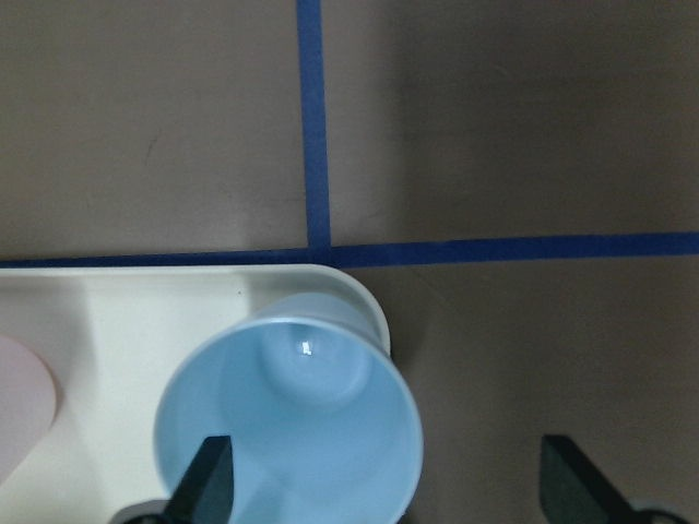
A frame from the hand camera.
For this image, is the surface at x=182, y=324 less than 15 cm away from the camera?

No.

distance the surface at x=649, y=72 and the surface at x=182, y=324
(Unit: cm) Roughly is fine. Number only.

22

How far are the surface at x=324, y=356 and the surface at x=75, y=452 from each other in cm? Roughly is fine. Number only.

12

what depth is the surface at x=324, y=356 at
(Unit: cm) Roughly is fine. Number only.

22

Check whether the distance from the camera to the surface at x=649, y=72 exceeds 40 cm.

No.

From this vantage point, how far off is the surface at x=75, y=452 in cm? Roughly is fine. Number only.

23

